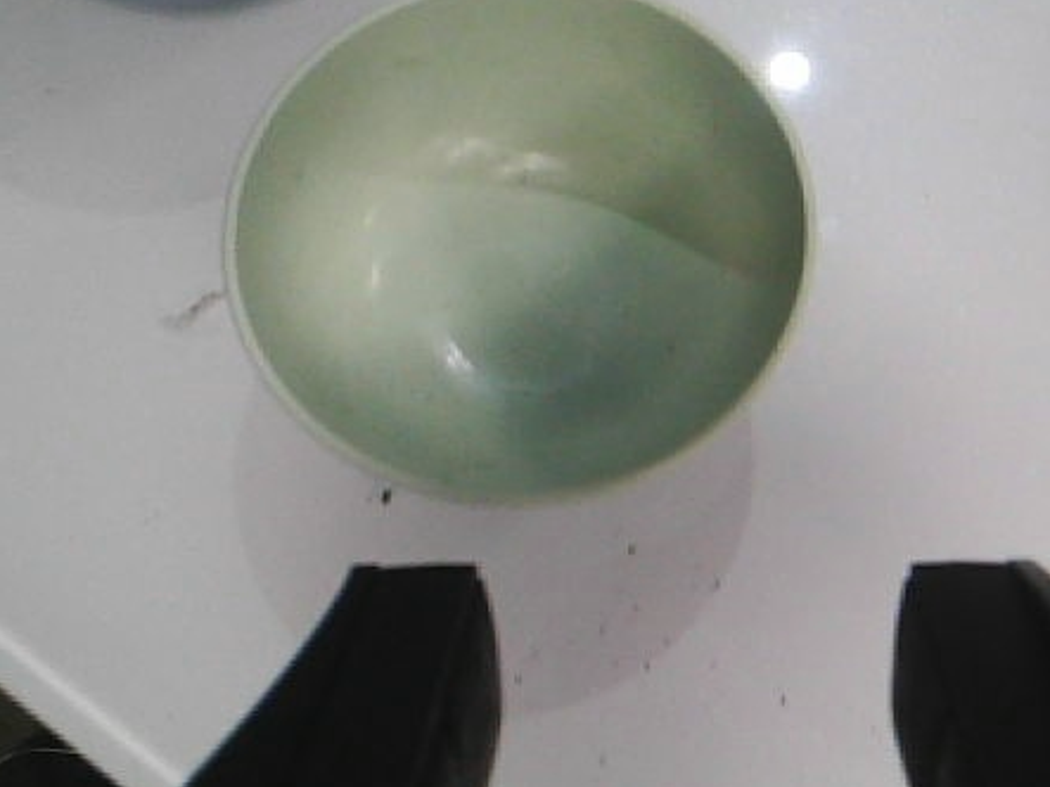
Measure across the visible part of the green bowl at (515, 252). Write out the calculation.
Physical size ~ 12.7 cm
Edges: (226, 240), (807, 240)
Size in pixels = 807 - 226 = 581 px
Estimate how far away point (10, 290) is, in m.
0.315
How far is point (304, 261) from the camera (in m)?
0.277
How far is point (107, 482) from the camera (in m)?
0.301
